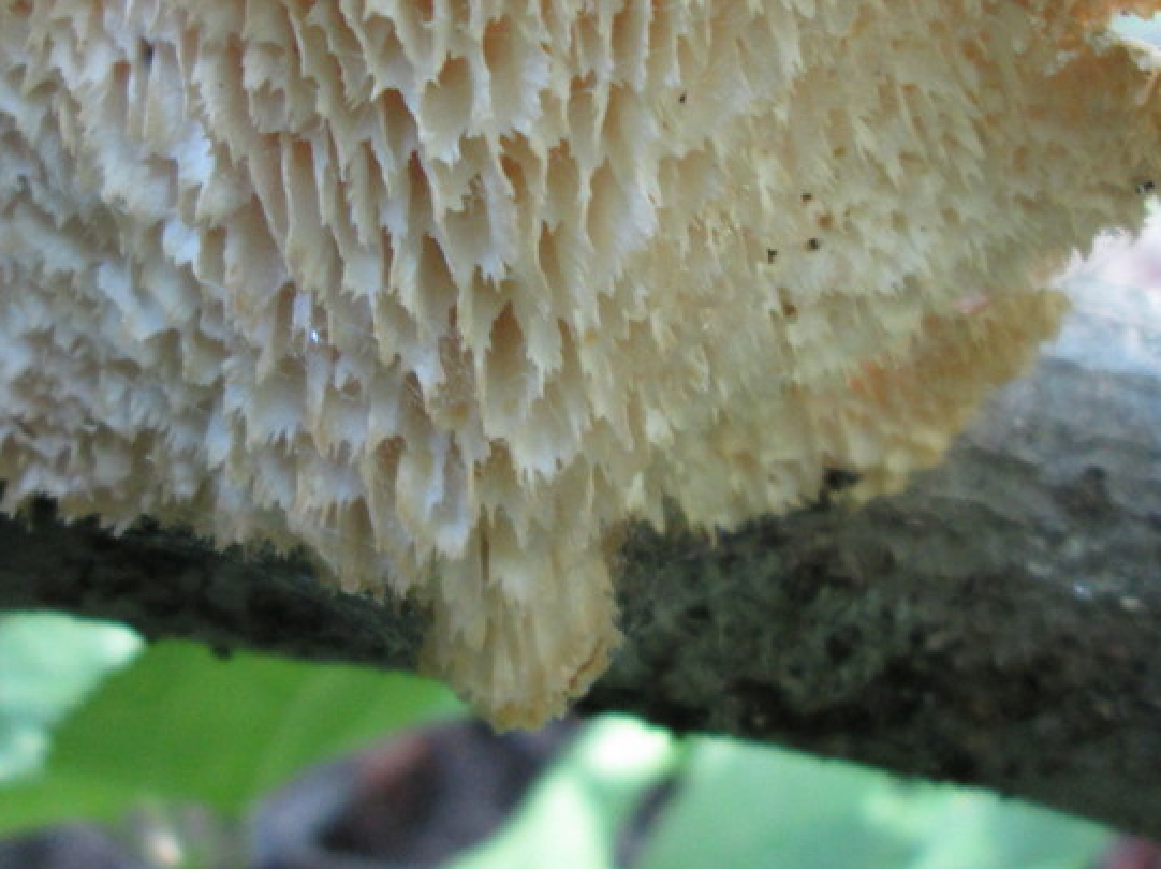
Query: How far is the green leaf located at (x=230, y=719) from me, looking through this camera?
Result: 106 millimeters
